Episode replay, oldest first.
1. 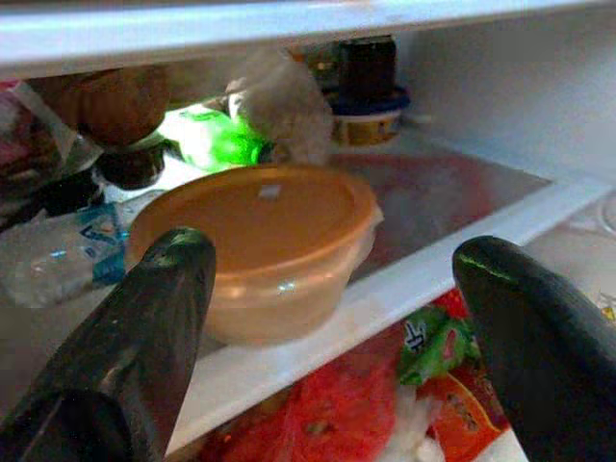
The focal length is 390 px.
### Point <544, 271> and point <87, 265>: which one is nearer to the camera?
point <544, 271>

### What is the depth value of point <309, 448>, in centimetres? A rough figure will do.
30 cm

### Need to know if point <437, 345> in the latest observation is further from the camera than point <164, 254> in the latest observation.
yes

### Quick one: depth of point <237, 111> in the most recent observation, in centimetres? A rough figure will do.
38 cm

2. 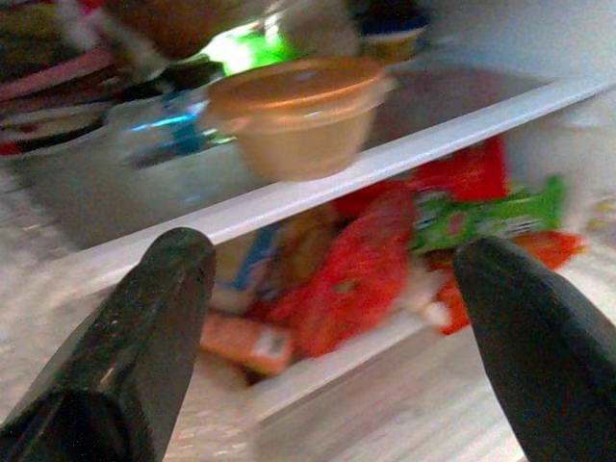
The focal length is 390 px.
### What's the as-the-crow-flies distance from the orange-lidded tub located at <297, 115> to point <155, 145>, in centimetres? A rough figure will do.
15 cm

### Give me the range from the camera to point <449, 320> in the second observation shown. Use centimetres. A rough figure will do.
42 cm

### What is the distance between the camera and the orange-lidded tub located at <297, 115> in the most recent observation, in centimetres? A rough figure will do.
25 cm

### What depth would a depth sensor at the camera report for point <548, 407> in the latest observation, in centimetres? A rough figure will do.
7 cm

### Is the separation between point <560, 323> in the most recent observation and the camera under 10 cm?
yes

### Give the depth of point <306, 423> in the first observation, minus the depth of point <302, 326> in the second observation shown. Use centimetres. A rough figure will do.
-10 cm

